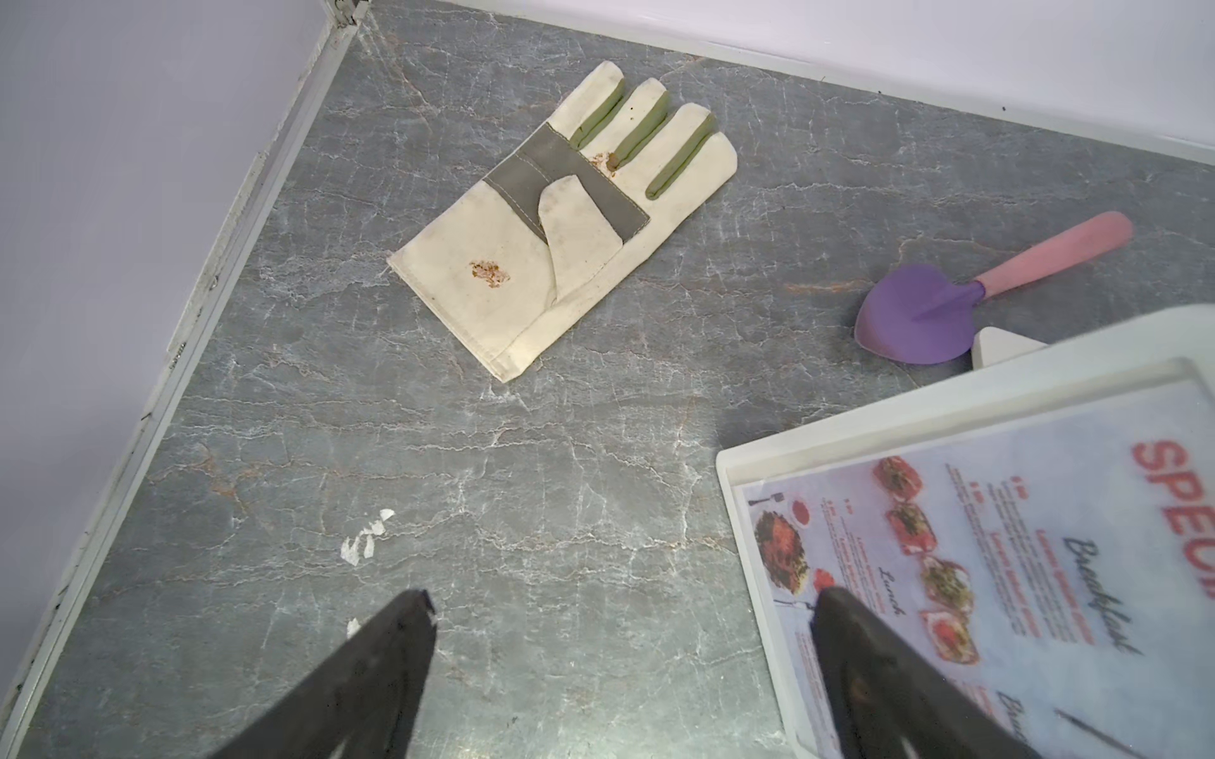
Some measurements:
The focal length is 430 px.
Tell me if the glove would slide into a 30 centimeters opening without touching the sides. yes
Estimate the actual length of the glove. Roughly 25 centimeters.
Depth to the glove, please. It's 33 centimeters away.
